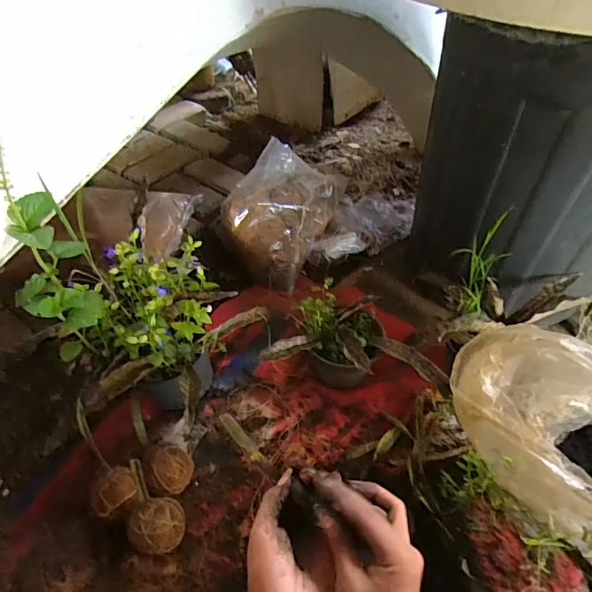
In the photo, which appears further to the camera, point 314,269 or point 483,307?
point 314,269

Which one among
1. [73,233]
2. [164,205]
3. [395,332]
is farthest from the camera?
[164,205]

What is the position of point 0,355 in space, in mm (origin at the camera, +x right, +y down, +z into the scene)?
(-545, 109, 820)

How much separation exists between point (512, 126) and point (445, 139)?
12.5 cm

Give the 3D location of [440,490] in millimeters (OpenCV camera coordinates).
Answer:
(214, 286, 657)

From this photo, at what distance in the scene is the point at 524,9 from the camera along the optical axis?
0.455 metres

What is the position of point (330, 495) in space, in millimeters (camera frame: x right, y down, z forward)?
(27, 158, 354)

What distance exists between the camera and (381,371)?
773 mm

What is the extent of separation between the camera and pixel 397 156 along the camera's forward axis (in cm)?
137.1

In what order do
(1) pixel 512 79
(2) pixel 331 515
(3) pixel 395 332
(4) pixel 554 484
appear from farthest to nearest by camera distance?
(3) pixel 395 332 > (1) pixel 512 79 > (4) pixel 554 484 > (2) pixel 331 515

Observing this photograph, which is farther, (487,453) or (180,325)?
(180,325)

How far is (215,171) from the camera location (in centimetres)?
121.6

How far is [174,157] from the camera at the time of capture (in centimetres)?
127.3

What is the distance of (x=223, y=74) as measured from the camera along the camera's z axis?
1702 mm

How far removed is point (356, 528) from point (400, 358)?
0.405 metres

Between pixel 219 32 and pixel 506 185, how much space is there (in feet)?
1.643

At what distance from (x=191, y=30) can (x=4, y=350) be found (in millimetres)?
649

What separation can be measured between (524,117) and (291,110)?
102.8cm

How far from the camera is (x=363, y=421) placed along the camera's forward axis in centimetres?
74.9

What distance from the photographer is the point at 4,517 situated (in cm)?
65.7

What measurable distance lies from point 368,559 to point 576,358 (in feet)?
1.124

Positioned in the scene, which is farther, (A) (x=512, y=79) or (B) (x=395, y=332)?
(B) (x=395, y=332)

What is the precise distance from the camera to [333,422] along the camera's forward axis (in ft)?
2.448
